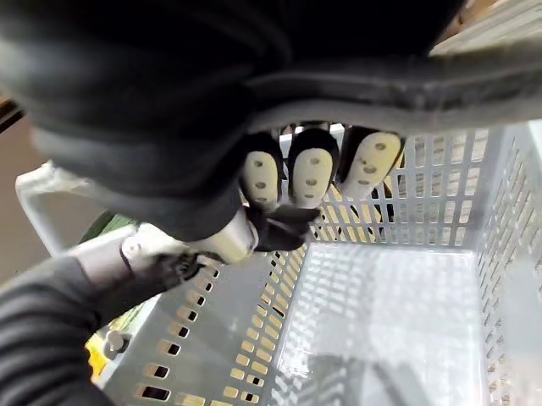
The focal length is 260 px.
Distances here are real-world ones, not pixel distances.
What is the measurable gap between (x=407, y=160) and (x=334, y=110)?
0.205 meters

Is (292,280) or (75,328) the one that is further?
(292,280)

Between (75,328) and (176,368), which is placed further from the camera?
(176,368)

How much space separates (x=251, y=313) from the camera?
0.285 meters

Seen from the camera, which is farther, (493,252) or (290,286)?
(290,286)

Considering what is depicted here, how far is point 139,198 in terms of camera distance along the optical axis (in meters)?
0.065

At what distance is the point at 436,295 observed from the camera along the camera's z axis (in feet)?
0.913

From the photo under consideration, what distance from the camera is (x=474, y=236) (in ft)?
0.889

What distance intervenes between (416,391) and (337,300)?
4.44 inches

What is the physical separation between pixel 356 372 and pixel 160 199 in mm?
296

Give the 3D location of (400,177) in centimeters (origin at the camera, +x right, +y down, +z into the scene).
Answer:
(13.2, -3.5, 24.7)

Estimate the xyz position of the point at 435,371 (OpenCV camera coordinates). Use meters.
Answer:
(0.164, 0.153, 0.243)

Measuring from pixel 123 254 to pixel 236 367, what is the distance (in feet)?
0.640

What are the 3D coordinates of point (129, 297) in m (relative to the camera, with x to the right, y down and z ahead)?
(-0.071, 0.044, 0.134)

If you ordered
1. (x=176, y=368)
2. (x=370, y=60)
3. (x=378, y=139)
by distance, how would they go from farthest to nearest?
(x=176, y=368) > (x=378, y=139) > (x=370, y=60)

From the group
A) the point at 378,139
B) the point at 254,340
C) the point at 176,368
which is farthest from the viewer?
the point at 254,340

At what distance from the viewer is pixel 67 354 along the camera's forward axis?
0.107m

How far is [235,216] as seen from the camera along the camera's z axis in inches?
3.38

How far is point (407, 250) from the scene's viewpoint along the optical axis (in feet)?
1.045

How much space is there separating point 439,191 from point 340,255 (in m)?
0.148

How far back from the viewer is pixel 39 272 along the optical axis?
116 mm

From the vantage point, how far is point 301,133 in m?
0.084

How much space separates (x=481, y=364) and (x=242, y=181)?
0.285m
